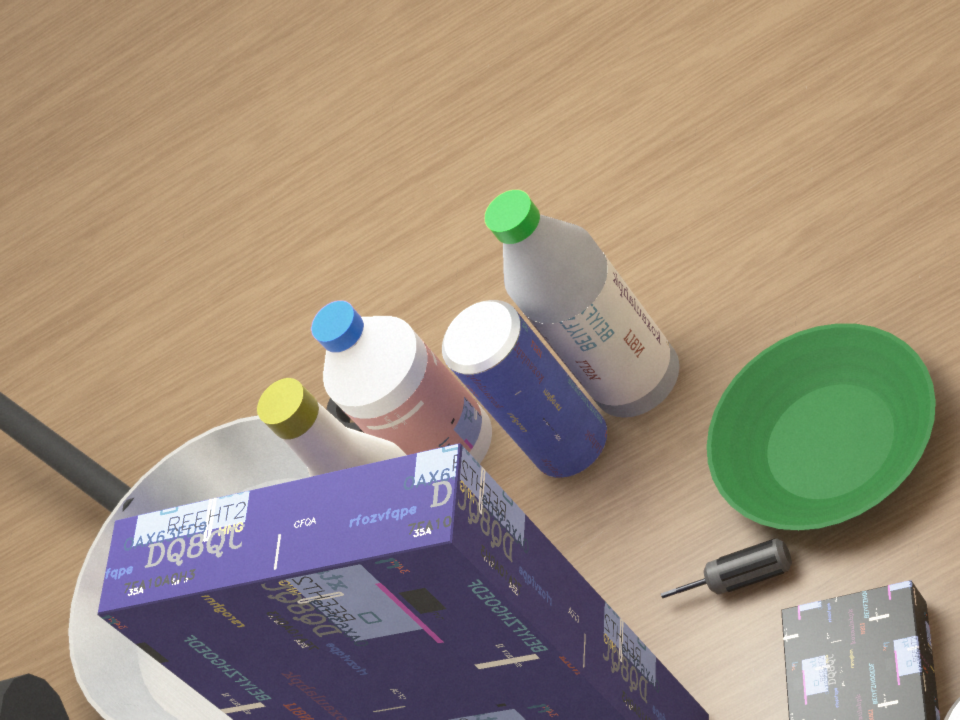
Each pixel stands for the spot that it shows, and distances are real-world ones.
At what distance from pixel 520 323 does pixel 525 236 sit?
0.057m

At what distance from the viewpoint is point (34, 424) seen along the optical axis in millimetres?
1570

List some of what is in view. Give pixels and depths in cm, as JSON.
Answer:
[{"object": "bottle", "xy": [396, 384], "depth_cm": 136.0}, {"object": "plate", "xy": [821, 426], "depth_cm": 131.8}]

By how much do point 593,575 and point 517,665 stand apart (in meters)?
0.252

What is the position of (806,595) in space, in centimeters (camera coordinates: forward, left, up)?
(126.3, -18.9, -13.6)

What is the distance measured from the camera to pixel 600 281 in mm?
1313

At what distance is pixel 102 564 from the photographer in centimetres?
149.7

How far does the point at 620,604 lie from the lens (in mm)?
1321

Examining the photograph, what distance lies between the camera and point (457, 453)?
40.44 inches

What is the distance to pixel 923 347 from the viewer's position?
1320 mm

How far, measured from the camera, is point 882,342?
130.9 centimetres

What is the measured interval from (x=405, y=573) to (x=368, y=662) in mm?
97

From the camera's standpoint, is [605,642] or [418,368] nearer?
[605,642]

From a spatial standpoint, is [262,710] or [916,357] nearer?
[262,710]

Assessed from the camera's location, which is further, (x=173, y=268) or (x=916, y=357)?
(x=173, y=268)

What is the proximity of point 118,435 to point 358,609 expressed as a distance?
0.600 m

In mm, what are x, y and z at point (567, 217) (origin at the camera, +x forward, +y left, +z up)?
(1522, -61, 99)

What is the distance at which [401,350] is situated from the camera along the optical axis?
4.474ft
